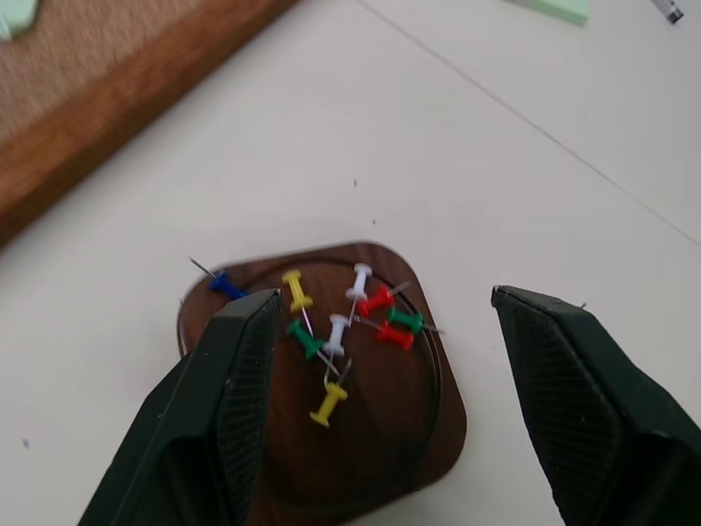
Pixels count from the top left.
Q1. Can you tell how far the tray located at 372,460 is from the camera? (Unit: cm) Just the number.
A1. 15.2

Q2. What's the depth of the spot at 115,55 in this frame? (Unit: cm) Just the number.
A2. 18.0

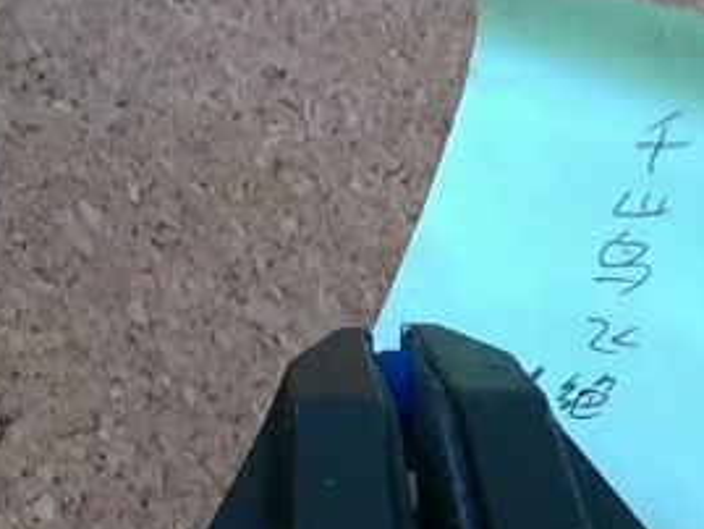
Q3. Can you tell how far the green note located at 666,307 is from the camera? (Unit: cm) Just the number.
A3. 13.2

Q4. What's the depth of the spot at 655,58 in this frame? (Unit: cm) Just the number.
A4. 15.1

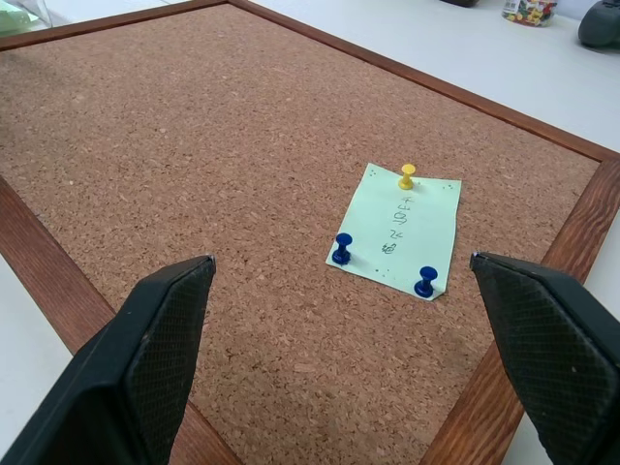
Q5. Can you tell how far the spot at 88,149 is from the camera? (Unit: cm) Just the number.
A5. 22.1

Q6. What's the depth of the corkboard located at 195,146 in this frame? (Unit: cm) Just the number.
A6. 23.1

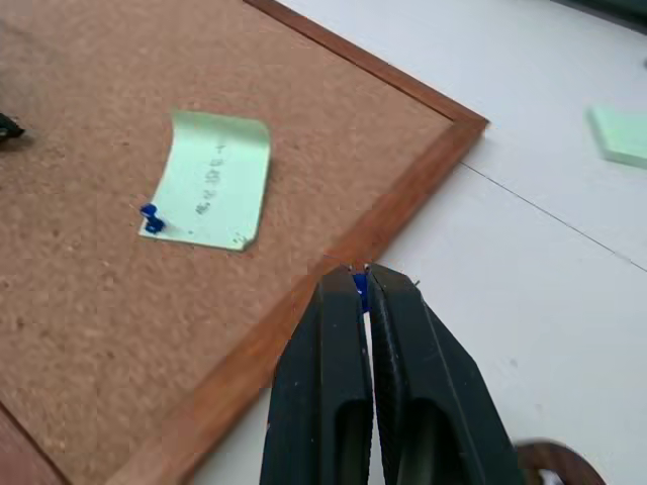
Q7. Can you tell how far the spot at 338,321 is from the camera? (Unit: cm) Just the number.
A7. 7.3

Q8. What's the depth of the spot at 427,195 in this frame? (Unit: cm) Just the number.
A8. 22.8

